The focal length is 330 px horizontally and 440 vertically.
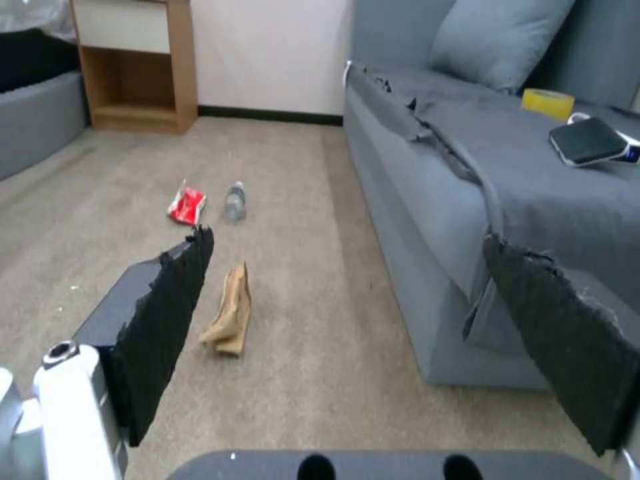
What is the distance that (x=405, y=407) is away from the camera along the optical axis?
568 mm

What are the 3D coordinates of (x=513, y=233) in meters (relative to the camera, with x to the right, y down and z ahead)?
(0.248, -0.007, 0.417)

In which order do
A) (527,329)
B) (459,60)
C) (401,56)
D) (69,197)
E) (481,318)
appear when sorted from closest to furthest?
(527,329), (481,318), (69,197), (459,60), (401,56)

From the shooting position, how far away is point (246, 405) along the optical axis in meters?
0.54

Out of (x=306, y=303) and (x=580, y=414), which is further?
(x=306, y=303)

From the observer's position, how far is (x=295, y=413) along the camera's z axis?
21.34 inches

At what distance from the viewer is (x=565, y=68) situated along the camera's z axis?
1.07m

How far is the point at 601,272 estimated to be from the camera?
44.4 centimetres

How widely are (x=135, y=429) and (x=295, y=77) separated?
1.86 meters

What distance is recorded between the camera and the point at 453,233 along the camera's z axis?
47.4 centimetres

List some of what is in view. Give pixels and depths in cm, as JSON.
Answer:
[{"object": "tan paper", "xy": [232, 313], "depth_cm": 59.9}]

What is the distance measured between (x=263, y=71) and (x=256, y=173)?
27.33 inches

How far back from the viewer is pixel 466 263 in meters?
0.46

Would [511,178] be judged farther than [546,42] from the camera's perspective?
No

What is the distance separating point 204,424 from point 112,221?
2.102 feet

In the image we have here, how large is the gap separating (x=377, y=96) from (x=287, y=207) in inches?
15.35

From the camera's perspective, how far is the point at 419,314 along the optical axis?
0.62m

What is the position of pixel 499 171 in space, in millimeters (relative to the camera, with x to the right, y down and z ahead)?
(261, -76, 473)
